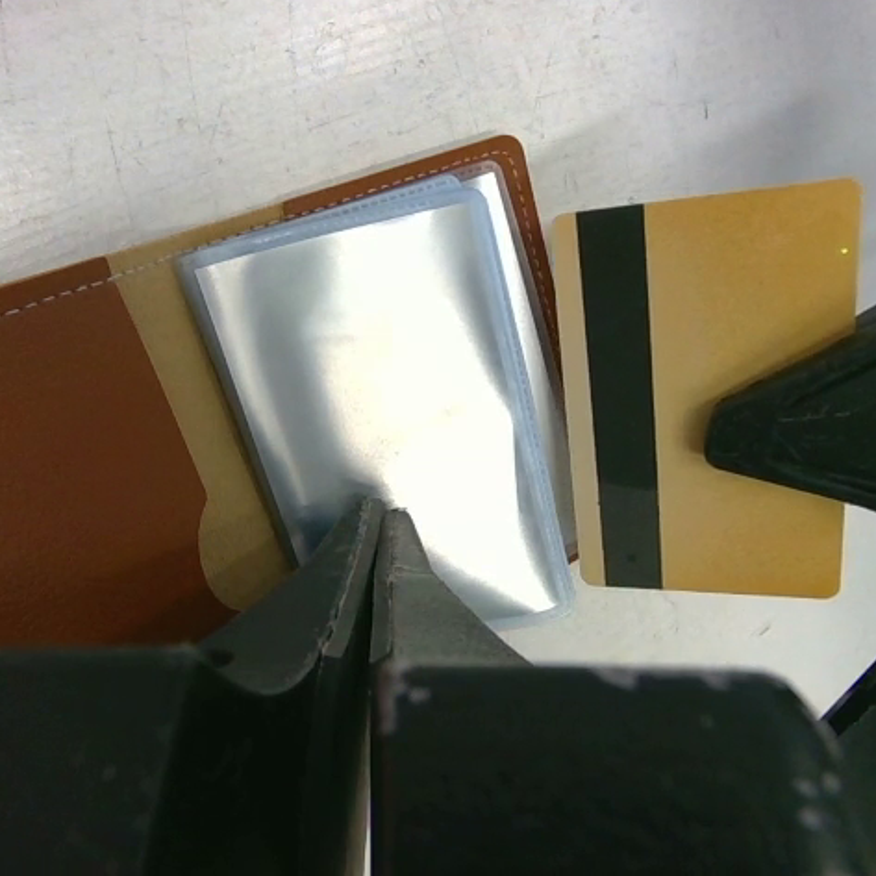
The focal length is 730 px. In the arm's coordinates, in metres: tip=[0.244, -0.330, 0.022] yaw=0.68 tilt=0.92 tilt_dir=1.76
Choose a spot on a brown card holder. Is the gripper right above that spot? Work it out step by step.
Brown card holder: at (34, 478)
Spot straight below the gripper: (365, 518)
Gap right in the picture ~ -0.063 m
Gap up in the picture ~ 0.013 m
Picture right, in the arm's axes = (cos(yaw), sin(yaw)) = (cos(0.68), sin(0.68)) = (0.778, 0.629)
Picture up, in the arm's axes = (-sin(yaw), cos(yaw)) = (-0.629, 0.778)
Move = gap right * picture right + gap up * picture up = -0.063 * (0.778, 0.629) + 0.013 * (-0.629, 0.778) = (-0.057, -0.030) m
Target = tip + move = (0.244, -0.330) + (-0.057, -0.030) = (0.187, -0.360) m
Length of the move = sqrt((-0.057)**2 + (-0.030)**2) = 0.064 m
Lined up (within 0.02 m)? 0.064 >= 0.02, so no
